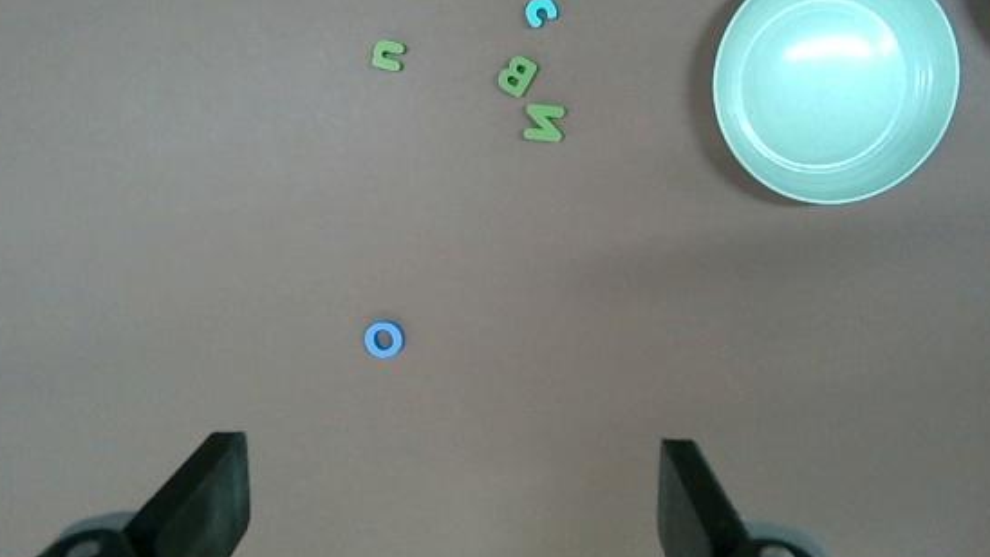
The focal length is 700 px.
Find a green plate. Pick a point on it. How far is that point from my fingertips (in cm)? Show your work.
Where the fingertips would meet: at (454, 473), depth ≈ 16.4 cm
Green plate: at (837, 69), depth ≈ 57.8 cm
Ahead = object depth - fingertip depth = 57.8 - 16.4 = 41.4 cm
Right of the fingertips ≈ 29.1 cm
Down from the fingertips ≈ -17.7 cm
Straight-line distance = √(ahead² + right² + down²) = √(41.4² + 29.1² + (-17.7)²) = 53.6 cm
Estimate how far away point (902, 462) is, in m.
0.624
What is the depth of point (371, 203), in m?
0.606
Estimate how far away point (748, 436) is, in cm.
62.4
